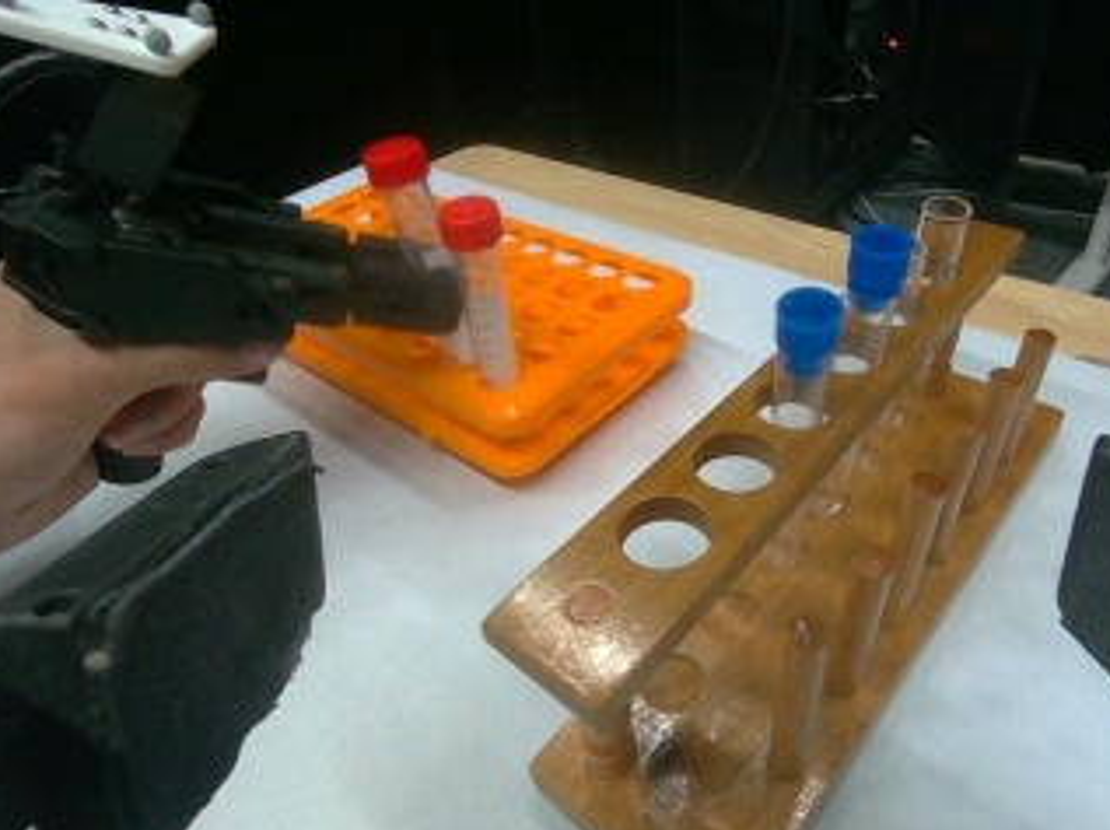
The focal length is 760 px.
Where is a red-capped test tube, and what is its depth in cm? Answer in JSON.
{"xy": [470, 222], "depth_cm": 24.6}
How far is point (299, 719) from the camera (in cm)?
24.5
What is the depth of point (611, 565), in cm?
17.5
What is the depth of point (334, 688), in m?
0.25
